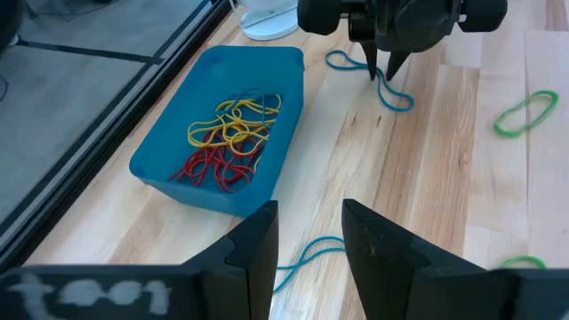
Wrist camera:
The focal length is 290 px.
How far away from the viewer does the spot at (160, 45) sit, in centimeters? 216.1
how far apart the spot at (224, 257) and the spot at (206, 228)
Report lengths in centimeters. 23.8
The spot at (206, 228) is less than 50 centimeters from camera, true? Yep.
